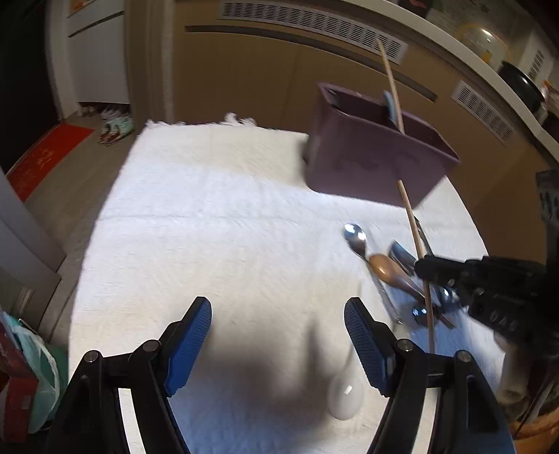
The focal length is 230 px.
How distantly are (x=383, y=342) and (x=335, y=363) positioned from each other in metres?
0.107

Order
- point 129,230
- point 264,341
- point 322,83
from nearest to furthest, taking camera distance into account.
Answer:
point 264,341 < point 129,230 < point 322,83

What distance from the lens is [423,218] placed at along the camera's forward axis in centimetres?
28.6

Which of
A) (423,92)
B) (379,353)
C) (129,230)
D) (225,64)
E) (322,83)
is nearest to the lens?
(379,353)

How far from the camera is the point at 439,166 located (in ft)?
0.717

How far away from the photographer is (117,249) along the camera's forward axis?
0.174 meters

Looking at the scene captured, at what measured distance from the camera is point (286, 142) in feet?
1.032

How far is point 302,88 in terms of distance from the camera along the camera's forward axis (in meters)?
0.647

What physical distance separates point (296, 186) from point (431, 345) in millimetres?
225

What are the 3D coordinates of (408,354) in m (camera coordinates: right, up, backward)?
(0.048, -0.046, -0.063)

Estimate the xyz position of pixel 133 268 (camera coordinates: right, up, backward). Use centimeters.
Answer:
(-13.0, -3.5, -16.8)

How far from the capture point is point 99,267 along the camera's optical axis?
159mm

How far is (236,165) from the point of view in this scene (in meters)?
0.265

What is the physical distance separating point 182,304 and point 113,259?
84 mm

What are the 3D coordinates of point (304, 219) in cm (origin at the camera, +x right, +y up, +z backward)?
(2.6, 0.8, -23.5)

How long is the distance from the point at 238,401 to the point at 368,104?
33.4 centimetres

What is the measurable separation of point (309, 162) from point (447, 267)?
187 mm

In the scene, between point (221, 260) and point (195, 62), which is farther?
point (195, 62)

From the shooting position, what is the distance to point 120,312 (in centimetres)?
14.3

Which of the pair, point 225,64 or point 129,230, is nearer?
point 129,230

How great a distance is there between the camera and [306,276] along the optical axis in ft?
0.649

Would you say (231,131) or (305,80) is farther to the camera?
(305,80)
